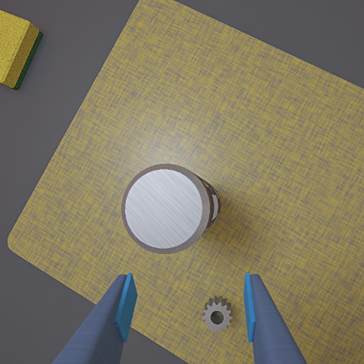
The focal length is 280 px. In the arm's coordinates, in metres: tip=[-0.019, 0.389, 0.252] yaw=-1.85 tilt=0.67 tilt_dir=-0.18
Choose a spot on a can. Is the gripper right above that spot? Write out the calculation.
Can: pixel (168, 208)
Where the gripper would land if it went straight down: (217, 233)
Gap right in the image ≈ -0.020 m
Gap up in the image ≈ 0.029 m
Image right, in the arm's axes = (cos(yaw), sin(yaw)) = (cos(-1.85), sin(-1.85)) = (-0.276, -0.961)
Image up, in the arm's axes = (-sin(yaw), cos(yaw)) = (0.961, -0.276)
Move = gap right · image right + gap up · image up = -0.020 · (-0.276, -0.961) + 0.029 · (0.961, -0.276) = (0.033, 0.011) m
Target = tip + move = (-0.019, 0.389) + (0.033, 0.011) = (0.014, 0.400) m
Distance to move = √(0.033² + 0.011²) = 0.035 m
Lined up (within 0.02 m)? 0.035 ≥ 0.02, so no
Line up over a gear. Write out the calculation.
Gear: pixel (215, 319)
Where the gripper would land if it went straight down: (217, 233)
Gap right in the image ≈ -0.003 m
Gap up in the image ≈ -0.082 m
Image right, in the arm's axes = (cos(yaw), sin(yaw)) = (cos(-1.85), sin(-1.85)) = (-0.276, -0.961)
Image up, in the arm's axes = (-sin(yaw), cos(yaw)) = (0.961, -0.276)
Move = gap right · image right + gap up · image up = -0.003 · (-0.276, -0.961) + (-0.082) · (0.961, -0.276) = (-0.078, 0.026) m
Target = tip + move = (-0.019, 0.389) + (-0.078, 0.026) = (-0.097, 0.415) m
Distance to move = √((-0.078)² + 0.026²) = 0.082 m
Lined up before moving (within 0.02 m)? 0.082 ≥ 0.02, so no
